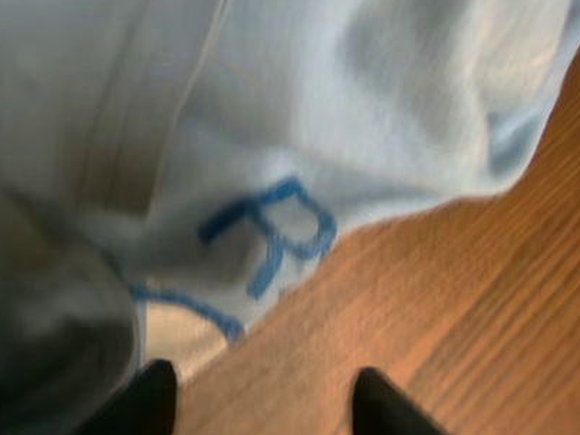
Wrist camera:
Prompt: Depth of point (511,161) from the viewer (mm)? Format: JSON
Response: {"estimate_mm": 135}

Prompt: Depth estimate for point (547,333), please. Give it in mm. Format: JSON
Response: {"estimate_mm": 189}

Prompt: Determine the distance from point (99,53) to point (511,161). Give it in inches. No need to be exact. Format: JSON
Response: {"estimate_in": 4}

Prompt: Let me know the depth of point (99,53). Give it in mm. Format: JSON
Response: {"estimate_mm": 94}

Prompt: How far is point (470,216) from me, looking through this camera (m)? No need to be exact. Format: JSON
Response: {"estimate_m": 0.16}

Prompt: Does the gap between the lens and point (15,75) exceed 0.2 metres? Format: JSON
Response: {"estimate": false}

